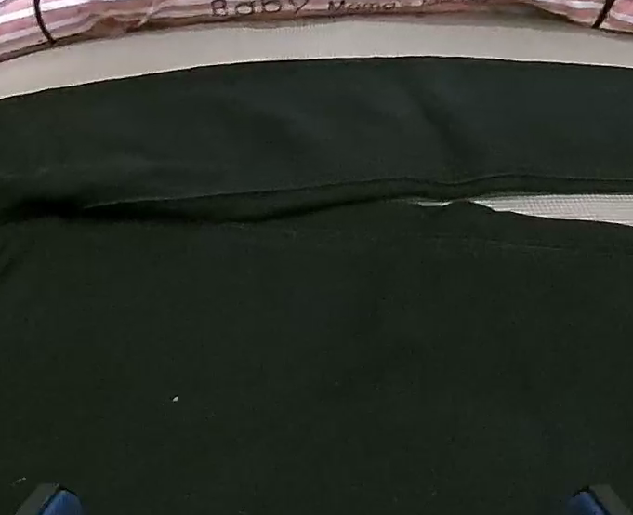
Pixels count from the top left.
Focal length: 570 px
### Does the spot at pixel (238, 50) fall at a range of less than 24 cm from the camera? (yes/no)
No.

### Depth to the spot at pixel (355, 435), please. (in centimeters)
20.5 cm.

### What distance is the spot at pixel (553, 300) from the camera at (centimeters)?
24.8 cm.

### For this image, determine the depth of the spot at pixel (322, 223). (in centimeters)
29.6 cm.

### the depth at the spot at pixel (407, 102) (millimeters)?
393 mm.

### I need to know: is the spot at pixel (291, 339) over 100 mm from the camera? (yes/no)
Yes.

